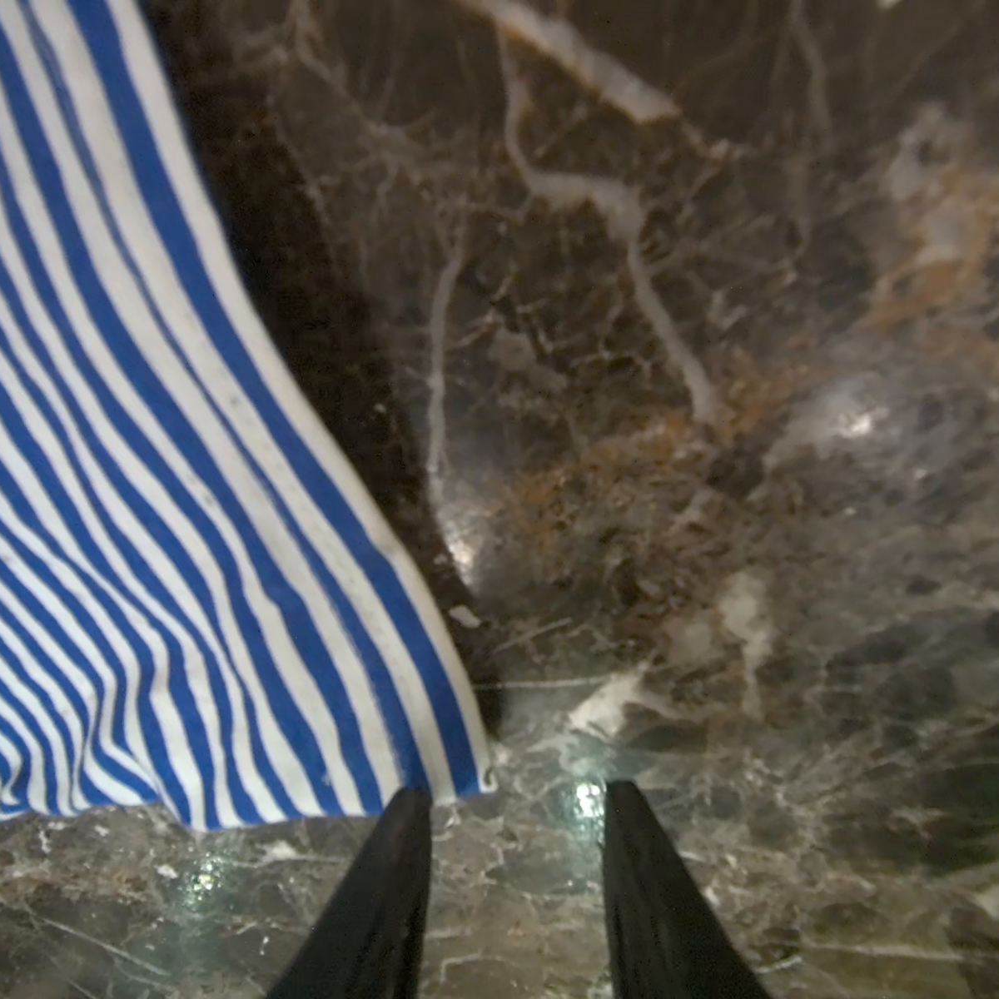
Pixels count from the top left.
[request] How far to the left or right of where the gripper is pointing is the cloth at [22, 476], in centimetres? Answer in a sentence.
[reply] For the fingers to line up with the cloth at [22, 476], the hand should shift 8.6 centimetres to the left.
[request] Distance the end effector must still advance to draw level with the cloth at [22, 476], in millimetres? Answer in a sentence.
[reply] Along the gripper's pointing direction, the cloth at [22, 476] lies ahead of the fingertips by 25 millimetres.
